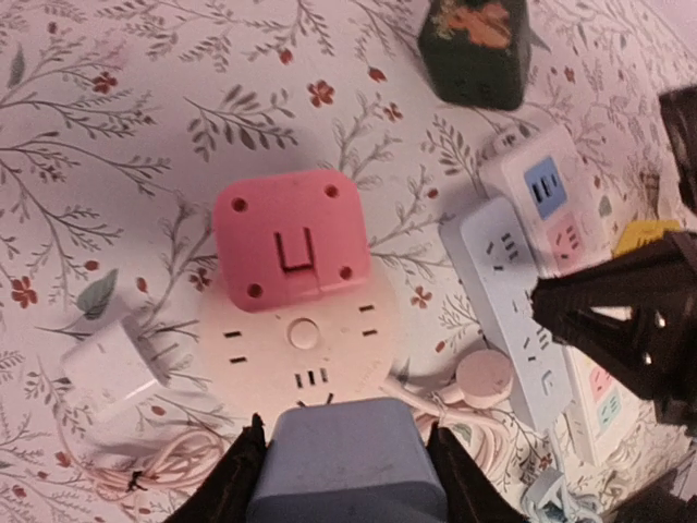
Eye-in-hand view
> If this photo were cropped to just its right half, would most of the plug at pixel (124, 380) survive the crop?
no
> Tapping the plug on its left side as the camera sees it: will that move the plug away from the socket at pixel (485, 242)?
no
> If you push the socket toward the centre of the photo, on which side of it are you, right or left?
right
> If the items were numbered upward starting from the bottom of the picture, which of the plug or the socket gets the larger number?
the socket
